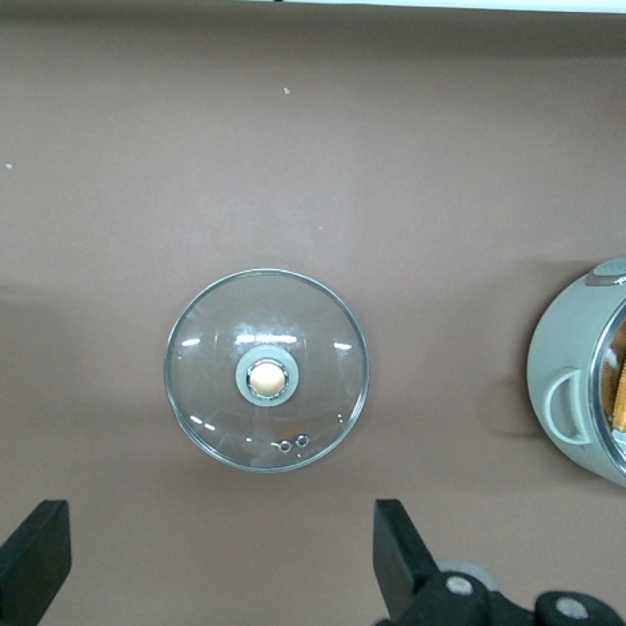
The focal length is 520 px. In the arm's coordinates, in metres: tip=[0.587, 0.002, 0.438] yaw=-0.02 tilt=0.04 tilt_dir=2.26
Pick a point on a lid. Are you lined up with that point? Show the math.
Lid: pixel (268, 366)
Spot straight below the gripper: (257, 349)
Error right in the image ~ 0.012 m
Error up in the image ~ -0.017 m
Image right, in the arm's axes = (cos(yaw), sin(yaw)) = (cos(-0.02), sin(-0.02)) = (1.000, -0.020)
Image up, in the arm's axes = (-sin(yaw), cos(yaw)) = (0.020, 1.000)
Move = error right * image right + error up * image up = 0.012 * (1.000, -0.020) + (-0.017) * (0.020, 1.000) = (0.012, -0.017) m
Goal = tip + move = (0.587, 0.002) + (0.012, -0.017) = (0.599, -0.015) m
Length of the move = sqrt(0.012**2 + (-0.017)**2) = 0.021 m
Lined up (within 0.02 m)? 0.021 >= 0.02, so no
